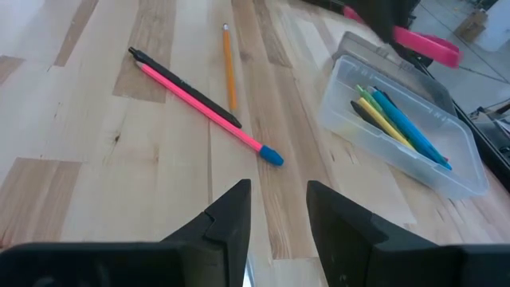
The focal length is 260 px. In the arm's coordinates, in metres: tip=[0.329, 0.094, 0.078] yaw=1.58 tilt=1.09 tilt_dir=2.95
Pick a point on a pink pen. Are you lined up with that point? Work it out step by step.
Pink pen: at (266, 151)
Going straight down, the gripper lands at: (220, 256)
Gap right in the picture ≈ 0.034 m
Gap up in the picture ≈ 0.099 m
Picture right, in the arm's axes = (cos(yaw), sin(yaw)) = (cos(1.58), sin(1.58)) = (-0.009, 1.000)
Picture up, in the arm's axes = (-sin(yaw), cos(yaw)) = (-1.000, -0.009)
Move = gap right × picture right + gap up × picture up = 0.034 × (-0.009, 1.000) + 0.099 × (-1.000, -0.009) = (-0.099, 0.033) m
Goal = tip + move = (0.329, 0.094) + (-0.099, 0.033) = (0.230, 0.127) m
Length of the move = √((-0.099)² + 0.033²) = 0.104 m
Lined up (within 0.02 m)? 0.104 ≥ 0.02, so no
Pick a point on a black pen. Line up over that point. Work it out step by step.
Black pen: at (140, 56)
Going straight down, the gripper lands at: (220, 256)
Gap right in the picture ≈ -0.104 m
Gap up in the picture ≈ 0.187 m
Picture right, in the arm's axes = (cos(yaw), sin(yaw)) = (cos(1.58), sin(1.58)) = (-0.009, 1.000)
Picture up, in the arm's axes = (-sin(yaw), cos(yaw)) = (-1.000, -0.009)
Move = gap right × picture right + gap up × picture up = -0.104 × (-0.009, 1.000) + 0.187 × (-1.000, -0.009) = (-0.186, -0.106) m
Goal = tip + move = (0.329, 0.094) + (-0.186, -0.106) = (0.143, -0.012) m
Length of the move = √((-0.186)² + (-0.106)²) = 0.214 m
Lined up before moving (within 0.02 m)? 0.214 ≥ 0.02, so no
